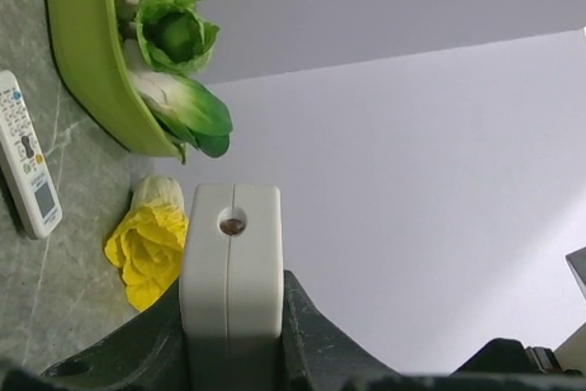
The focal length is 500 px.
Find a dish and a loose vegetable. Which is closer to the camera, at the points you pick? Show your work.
Dish: at (81, 24), depth ≈ 50.7 cm
Loose vegetable: at (149, 246), depth ≈ 64.8 cm
Depths: 50.7 < 64.8
Answer: dish
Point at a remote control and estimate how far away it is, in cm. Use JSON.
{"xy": [230, 278], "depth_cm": 9.7}
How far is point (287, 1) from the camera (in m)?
0.82
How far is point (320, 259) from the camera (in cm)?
90.2
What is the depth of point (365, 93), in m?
0.98
